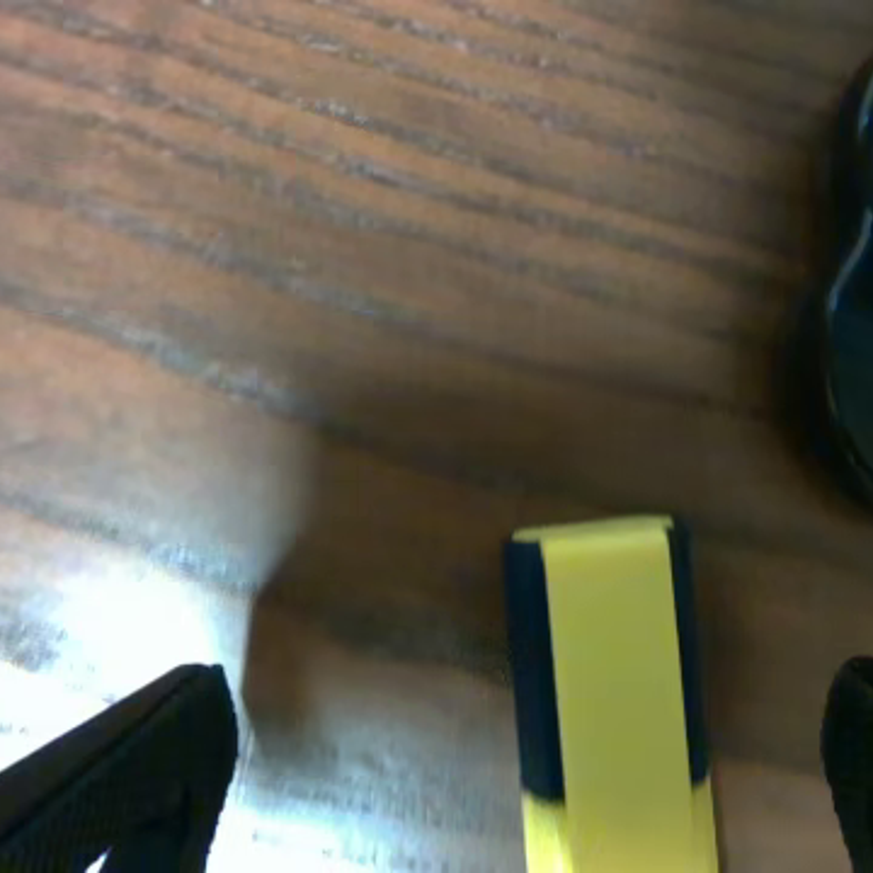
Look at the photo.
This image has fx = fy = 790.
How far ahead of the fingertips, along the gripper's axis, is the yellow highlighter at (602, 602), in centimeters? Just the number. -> 0.7
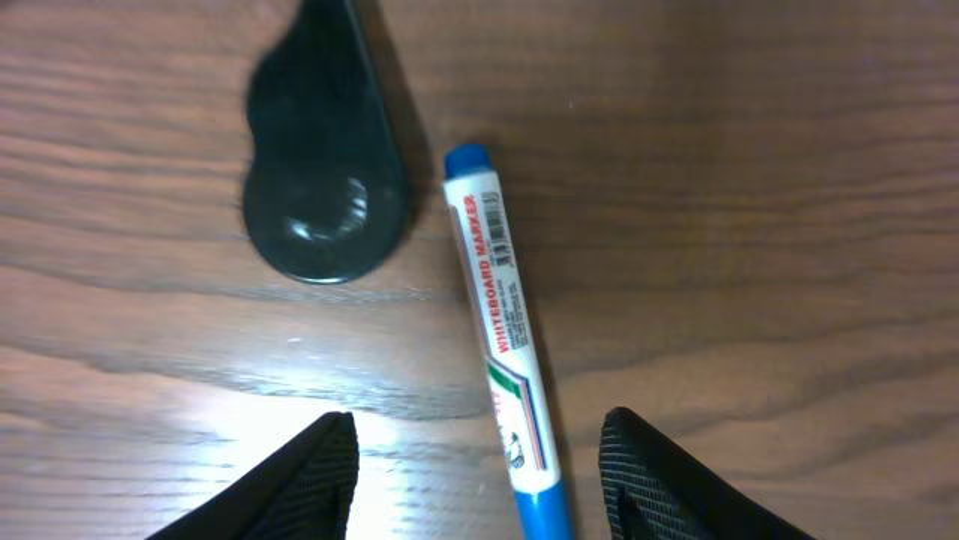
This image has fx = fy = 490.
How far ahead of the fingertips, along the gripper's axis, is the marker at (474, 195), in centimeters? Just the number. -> 5.8
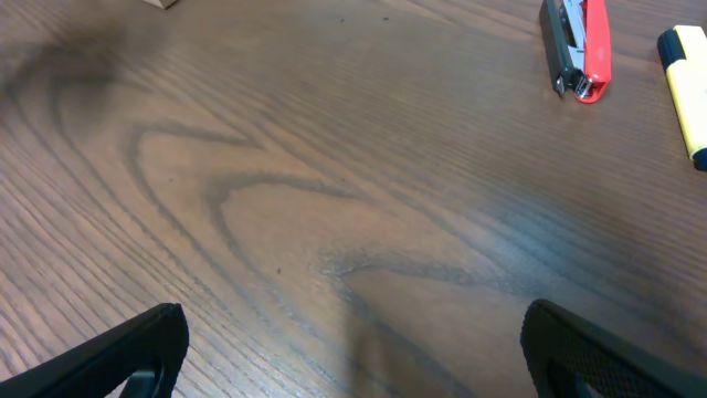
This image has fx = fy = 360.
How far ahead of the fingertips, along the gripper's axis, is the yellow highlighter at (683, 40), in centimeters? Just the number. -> 19.3
